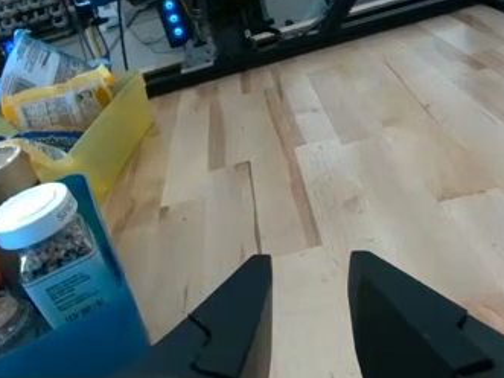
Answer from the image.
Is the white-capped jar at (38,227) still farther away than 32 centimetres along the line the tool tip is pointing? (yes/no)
No
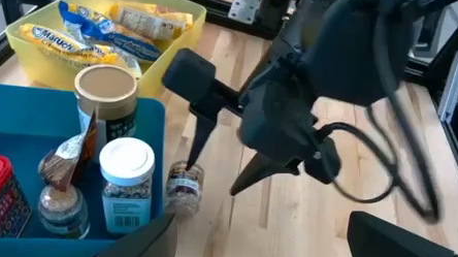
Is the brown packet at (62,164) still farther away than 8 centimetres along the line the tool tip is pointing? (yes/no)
Yes
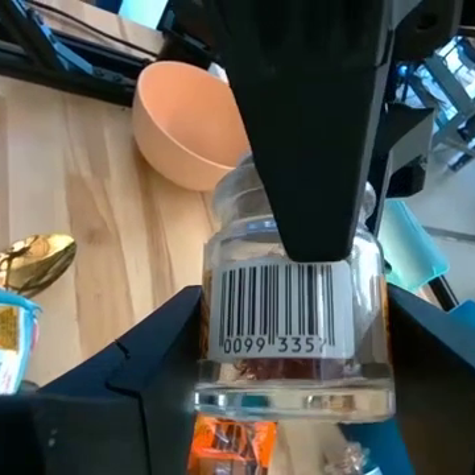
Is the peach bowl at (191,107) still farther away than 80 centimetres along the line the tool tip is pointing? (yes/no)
No
